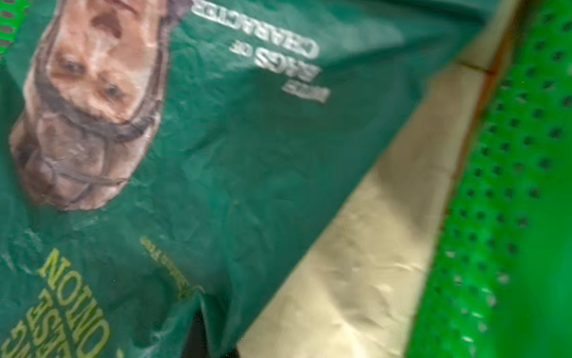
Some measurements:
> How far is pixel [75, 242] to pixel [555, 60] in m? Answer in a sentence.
That's roughly 0.140 metres.
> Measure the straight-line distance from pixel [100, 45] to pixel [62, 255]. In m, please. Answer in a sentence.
It comes to 0.069 metres.
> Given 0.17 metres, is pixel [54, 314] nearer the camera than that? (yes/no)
Yes
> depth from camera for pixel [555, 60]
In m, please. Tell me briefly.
Close to 0.098 metres.
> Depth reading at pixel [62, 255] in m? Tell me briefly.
Maybe 0.105 metres.
